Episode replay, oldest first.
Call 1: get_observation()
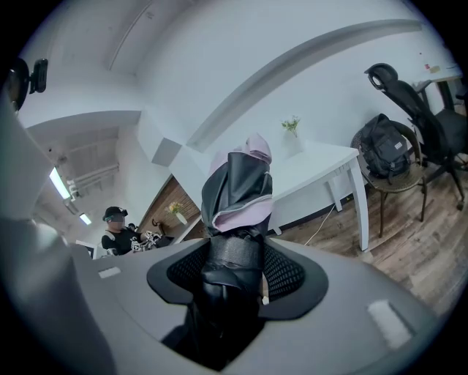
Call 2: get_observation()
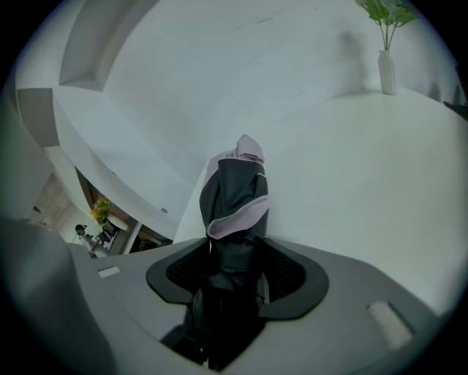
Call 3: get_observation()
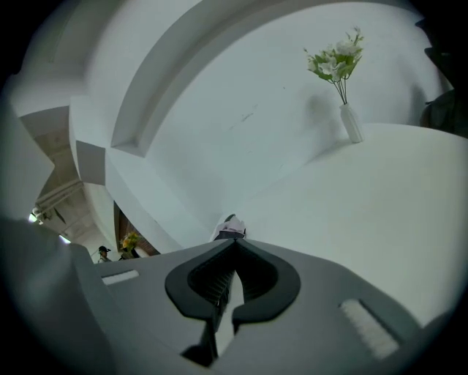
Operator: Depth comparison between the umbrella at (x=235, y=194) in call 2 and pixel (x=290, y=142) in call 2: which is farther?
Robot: pixel (x=290, y=142) in call 2
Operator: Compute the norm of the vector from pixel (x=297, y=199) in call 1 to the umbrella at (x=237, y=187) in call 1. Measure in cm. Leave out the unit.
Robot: 113.3
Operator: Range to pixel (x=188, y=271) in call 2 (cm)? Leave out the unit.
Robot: 7.4
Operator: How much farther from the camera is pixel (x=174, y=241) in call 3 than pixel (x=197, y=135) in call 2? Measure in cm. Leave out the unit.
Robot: 15.0
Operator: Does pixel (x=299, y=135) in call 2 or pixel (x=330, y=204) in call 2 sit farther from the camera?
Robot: pixel (x=299, y=135) in call 2
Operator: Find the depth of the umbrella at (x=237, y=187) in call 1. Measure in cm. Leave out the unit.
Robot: 10.9
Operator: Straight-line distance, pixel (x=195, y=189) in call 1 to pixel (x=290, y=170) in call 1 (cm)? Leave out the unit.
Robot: 98.6
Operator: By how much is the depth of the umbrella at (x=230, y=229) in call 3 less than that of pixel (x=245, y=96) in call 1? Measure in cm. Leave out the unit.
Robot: 55.5
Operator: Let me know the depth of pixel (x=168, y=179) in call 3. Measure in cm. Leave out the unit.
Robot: 57.5
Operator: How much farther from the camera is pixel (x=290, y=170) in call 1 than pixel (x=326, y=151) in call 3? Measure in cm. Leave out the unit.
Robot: 31.7
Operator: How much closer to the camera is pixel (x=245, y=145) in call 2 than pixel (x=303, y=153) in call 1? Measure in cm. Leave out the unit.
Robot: 61.9
